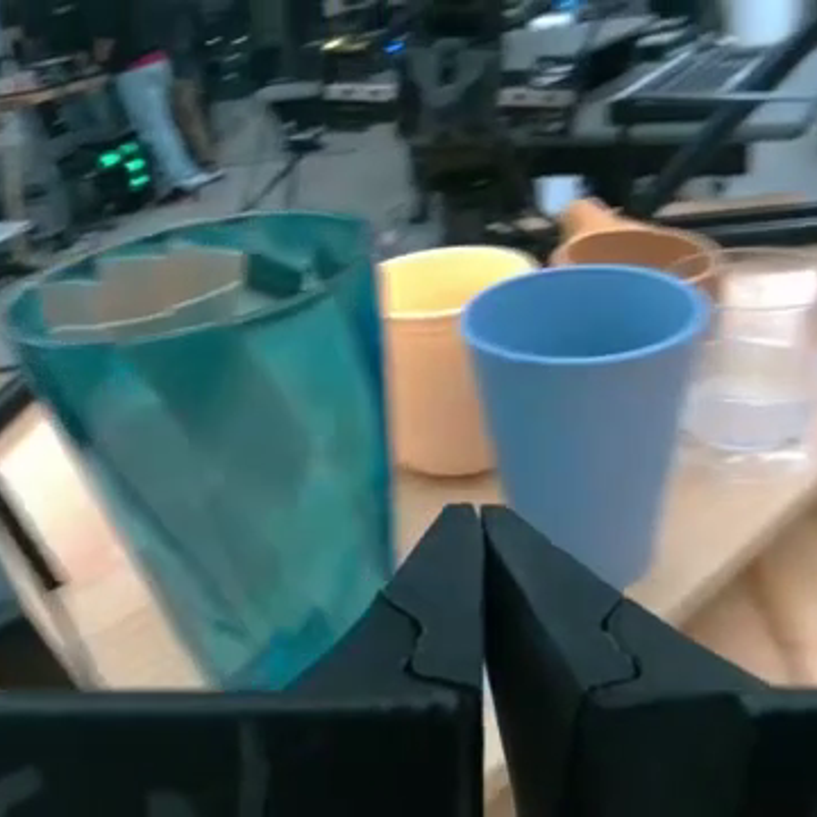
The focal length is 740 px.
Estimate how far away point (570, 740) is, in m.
0.063
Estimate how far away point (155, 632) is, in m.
0.295
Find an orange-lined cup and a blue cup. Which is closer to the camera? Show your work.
Orange-lined cup: pixel (434, 280), depth: about 37.4 cm
Blue cup: pixel (584, 332), depth: about 28.5 cm
Depths: 28.5 < 37.4
Closer: blue cup
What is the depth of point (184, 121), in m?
4.279
